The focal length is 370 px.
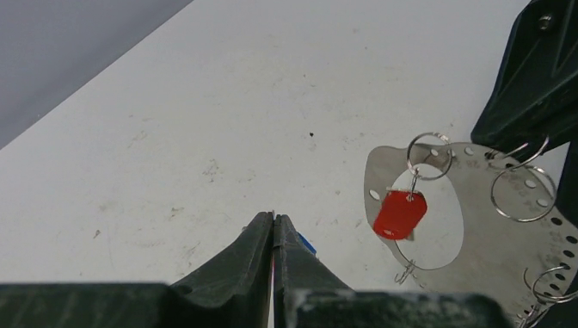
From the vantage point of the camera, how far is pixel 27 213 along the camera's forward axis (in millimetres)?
469

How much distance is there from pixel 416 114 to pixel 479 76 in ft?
0.352

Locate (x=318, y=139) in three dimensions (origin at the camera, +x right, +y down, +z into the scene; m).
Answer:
(0.037, -0.030, 0.463)

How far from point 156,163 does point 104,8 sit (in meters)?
0.377

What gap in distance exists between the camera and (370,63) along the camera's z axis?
54.6 cm

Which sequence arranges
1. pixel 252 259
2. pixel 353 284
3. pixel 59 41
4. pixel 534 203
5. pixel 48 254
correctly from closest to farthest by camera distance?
pixel 252 259
pixel 534 203
pixel 353 284
pixel 48 254
pixel 59 41

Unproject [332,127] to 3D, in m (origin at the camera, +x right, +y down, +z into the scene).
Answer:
(0.055, -0.045, 0.472)

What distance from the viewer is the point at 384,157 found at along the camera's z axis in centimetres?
18.8

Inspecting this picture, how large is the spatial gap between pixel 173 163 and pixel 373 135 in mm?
256

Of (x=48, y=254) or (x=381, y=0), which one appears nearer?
(x=48, y=254)

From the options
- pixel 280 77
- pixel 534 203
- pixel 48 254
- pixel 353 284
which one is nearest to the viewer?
pixel 534 203

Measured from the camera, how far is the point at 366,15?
2.075ft

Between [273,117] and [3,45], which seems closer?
[273,117]

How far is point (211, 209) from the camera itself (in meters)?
0.421

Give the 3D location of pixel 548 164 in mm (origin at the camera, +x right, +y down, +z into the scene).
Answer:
(267, 1, 381)

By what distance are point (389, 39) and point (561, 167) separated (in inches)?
11.99

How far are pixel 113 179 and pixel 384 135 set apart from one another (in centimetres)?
35.0

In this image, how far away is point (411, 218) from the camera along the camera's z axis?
19.1cm

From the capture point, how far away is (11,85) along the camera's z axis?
59.0cm

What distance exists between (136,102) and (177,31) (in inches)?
8.09

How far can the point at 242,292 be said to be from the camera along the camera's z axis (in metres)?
0.072

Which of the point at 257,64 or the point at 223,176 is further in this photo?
the point at 257,64

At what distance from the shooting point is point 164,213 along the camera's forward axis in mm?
429
